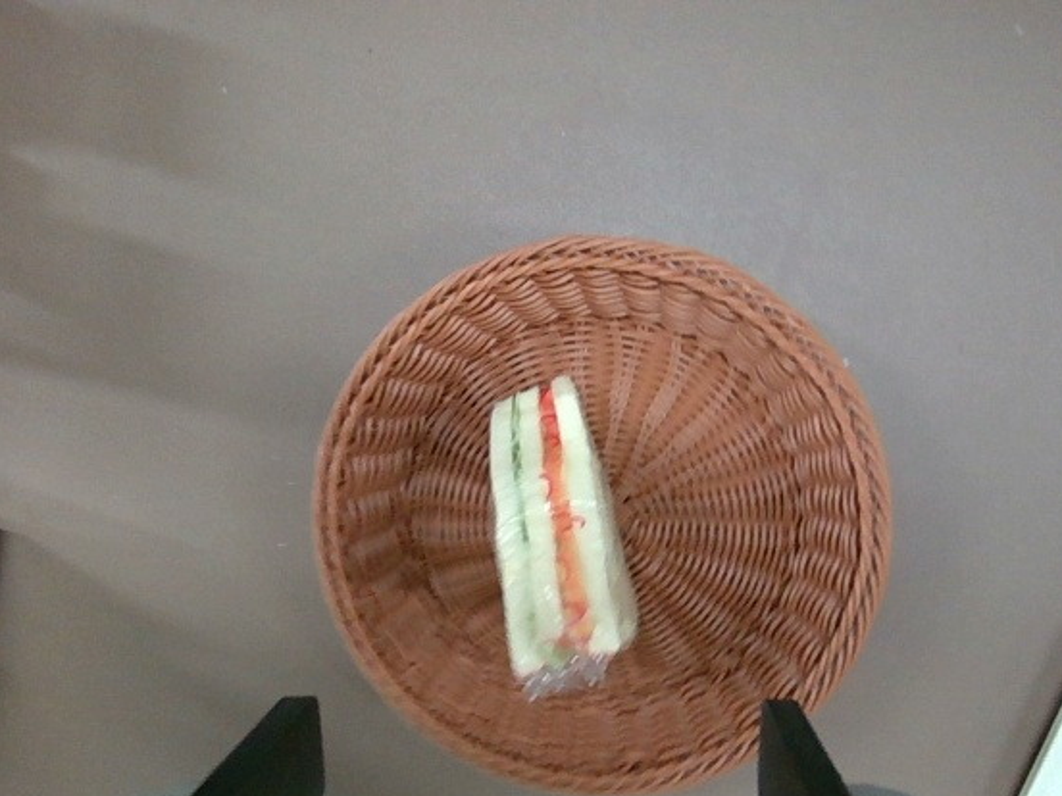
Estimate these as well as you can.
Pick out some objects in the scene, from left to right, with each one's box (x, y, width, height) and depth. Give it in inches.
- brown wicker basket: [316, 236, 575, 558]; 15.8 in
- wrapped sandwich: [491, 377, 146, 321]; 12.5 in

